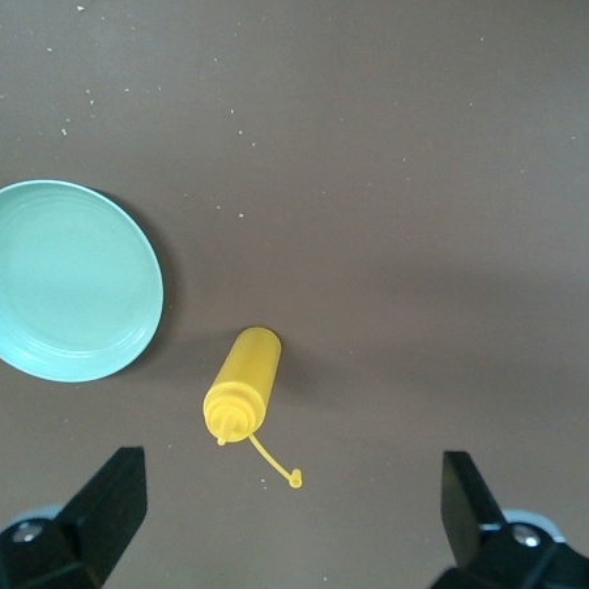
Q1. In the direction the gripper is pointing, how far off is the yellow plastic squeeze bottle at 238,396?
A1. 20.7cm

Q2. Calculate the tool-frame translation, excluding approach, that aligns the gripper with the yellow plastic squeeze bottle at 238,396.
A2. left 5.7cm / down 5.2cm

